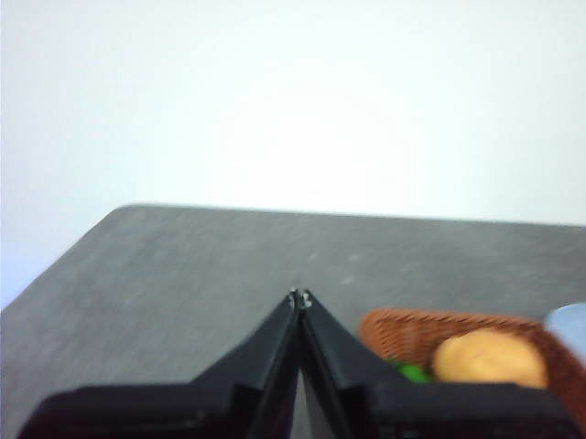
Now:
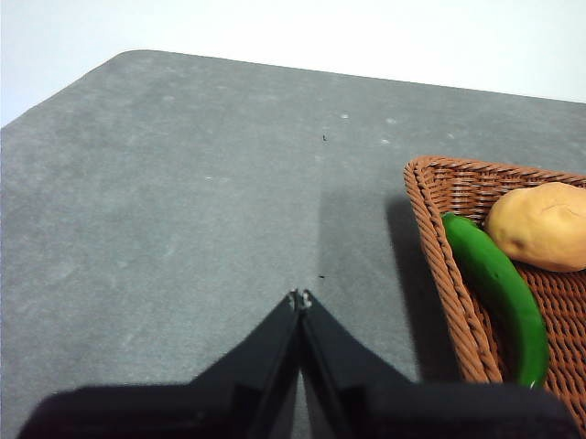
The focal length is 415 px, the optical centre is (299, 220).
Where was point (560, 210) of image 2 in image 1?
[484, 358]
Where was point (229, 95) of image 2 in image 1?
[212, 245]
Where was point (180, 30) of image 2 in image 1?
[168, 187]
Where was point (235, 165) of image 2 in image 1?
[219, 319]
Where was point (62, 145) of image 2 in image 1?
[67, 315]
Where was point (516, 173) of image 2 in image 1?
[452, 320]
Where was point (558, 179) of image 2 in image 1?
[486, 323]
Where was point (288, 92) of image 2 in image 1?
[263, 236]
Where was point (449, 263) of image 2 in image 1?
hidden
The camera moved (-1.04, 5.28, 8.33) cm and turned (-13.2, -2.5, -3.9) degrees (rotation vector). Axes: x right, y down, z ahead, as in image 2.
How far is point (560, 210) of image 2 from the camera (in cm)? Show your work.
Same point in image 1: (484, 358)
Lens distortion: small
Corrected for the turn = (484, 358) rotated by (13.2, 2.5, 3.9) degrees = (490, 272)
Disparity in x = 490 - 560 = -70 px
Pixels from centre = 490 - 299 = 191 px
Depth = (focal length × move right - pixels from centre × move ahead) / disparity = (415 × (-1.04) - 191 × 8.33) / (-70) = (-431.6 - 1591.03) / (-70) = -2022.63 / (-70) = 28.9 cm
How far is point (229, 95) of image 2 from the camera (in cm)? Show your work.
Same point in image 1: (212, 245)
Lens distortion: small
Corrected for the turn = (212, 245) rotated by (13.2, 2.5, 3.9) degrees = (231, 143)
Disparity in y = 143 - 95 = 48 px
Pixels from centre = 143 - 220 = -77 px
Depth = (focal length × move down - pixels from centre × move ahead) / disparity = (415 × 5.28 - (-77) × 8.33) / 48 = (2191.2 - (-641.41)) / 48 = 2832.61 / 48 = 59.0 cm
